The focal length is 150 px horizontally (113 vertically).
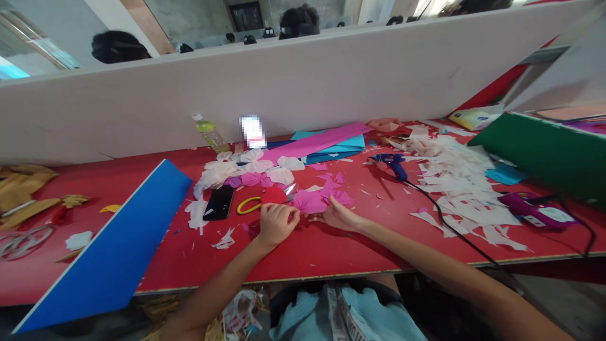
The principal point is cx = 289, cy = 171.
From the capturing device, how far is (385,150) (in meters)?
0.563

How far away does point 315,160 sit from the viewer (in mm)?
546

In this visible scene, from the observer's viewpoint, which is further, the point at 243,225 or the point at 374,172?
the point at 374,172

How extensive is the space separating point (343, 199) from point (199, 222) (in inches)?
16.20

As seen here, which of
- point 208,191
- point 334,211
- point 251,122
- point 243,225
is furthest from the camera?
point 251,122

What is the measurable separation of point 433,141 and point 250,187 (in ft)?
2.095

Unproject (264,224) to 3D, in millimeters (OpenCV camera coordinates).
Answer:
(-53, 147, 313)

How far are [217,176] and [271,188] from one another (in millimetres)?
187

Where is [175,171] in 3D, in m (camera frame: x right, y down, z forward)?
(-0.357, -0.006, 0.465)

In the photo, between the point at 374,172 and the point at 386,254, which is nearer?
the point at 386,254

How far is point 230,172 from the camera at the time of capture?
52.2 centimetres

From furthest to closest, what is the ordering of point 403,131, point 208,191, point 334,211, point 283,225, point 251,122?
point 403,131
point 251,122
point 208,191
point 334,211
point 283,225

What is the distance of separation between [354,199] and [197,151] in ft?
2.356

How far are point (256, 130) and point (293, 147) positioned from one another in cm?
16.8

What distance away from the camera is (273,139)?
65.8cm

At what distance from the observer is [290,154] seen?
566mm

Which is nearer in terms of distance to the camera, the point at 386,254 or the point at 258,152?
the point at 386,254

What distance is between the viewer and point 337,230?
0.353m

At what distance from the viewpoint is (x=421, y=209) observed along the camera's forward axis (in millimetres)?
379

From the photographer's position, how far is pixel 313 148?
1.872ft

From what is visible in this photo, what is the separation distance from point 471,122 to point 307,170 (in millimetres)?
699

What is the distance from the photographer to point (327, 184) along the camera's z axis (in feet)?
1.514

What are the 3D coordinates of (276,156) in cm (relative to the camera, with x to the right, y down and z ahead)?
(-4.7, -7.9, 56.5)
